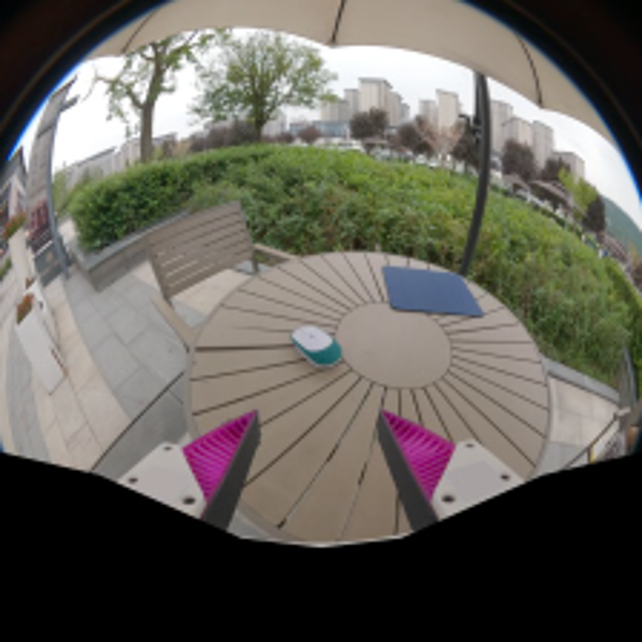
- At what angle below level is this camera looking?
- roughly 40 degrees
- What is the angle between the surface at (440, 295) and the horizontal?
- roughly 1 degree
